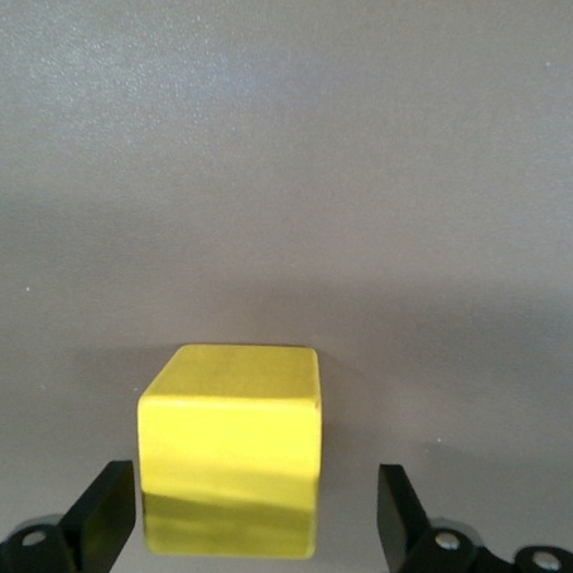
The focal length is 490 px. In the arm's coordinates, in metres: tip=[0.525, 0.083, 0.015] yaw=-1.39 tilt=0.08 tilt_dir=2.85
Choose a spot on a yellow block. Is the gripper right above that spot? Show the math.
Yellow block: at (231, 413)
Going straight down, the gripper lands at: (259, 482)
Offset right in the image ≈ -0.004 m
Offset up in the image ≈ 0.036 m
Image right, in the arm's axes = (cos(yaw), sin(yaw)) = (cos(-1.39), sin(-1.39)) = (0.180, -0.984)
Image up, in the arm's axes = (-sin(yaw), cos(yaw)) = (0.984, 0.180)
Move = offset right × image right + offset up × image up = -0.004 × (0.180, -0.984) + 0.036 × (0.984, 0.180) = (0.035, 0.010) m
Goal = tip + move = (0.525, 0.083) + (0.035, 0.010) = (0.560, 0.093) m
Length of the move = √(0.035² + 0.010²) = 0.036 m
Lined up (within 0.02 m)? 0.036 ≥ 0.02, so no
